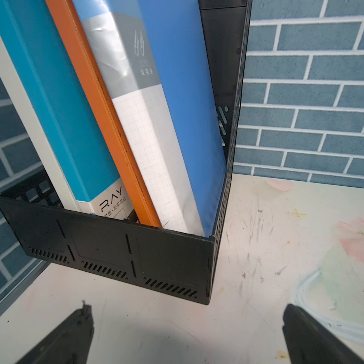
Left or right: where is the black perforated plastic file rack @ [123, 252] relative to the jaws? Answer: Left.
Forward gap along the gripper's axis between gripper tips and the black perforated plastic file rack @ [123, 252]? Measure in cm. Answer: Around 10.7 centimetres.
